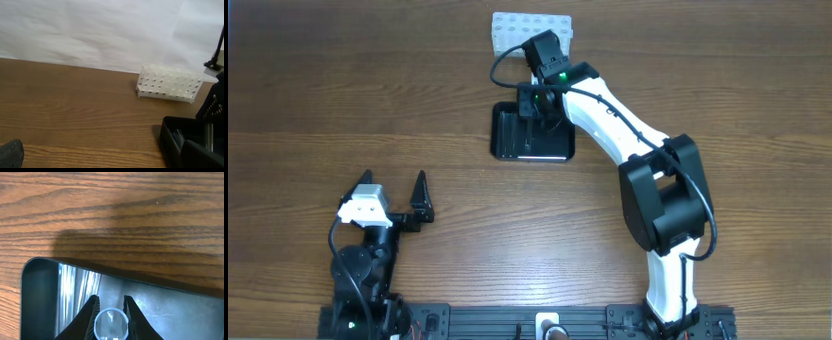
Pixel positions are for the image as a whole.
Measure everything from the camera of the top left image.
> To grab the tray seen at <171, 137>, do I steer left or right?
right
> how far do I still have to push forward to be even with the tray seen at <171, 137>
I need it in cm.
roughly 17.2 cm
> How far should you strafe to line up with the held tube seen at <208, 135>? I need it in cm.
right 19.9 cm
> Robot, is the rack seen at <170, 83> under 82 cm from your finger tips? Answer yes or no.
yes
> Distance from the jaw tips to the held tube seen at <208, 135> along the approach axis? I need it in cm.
roughly 18.3 cm
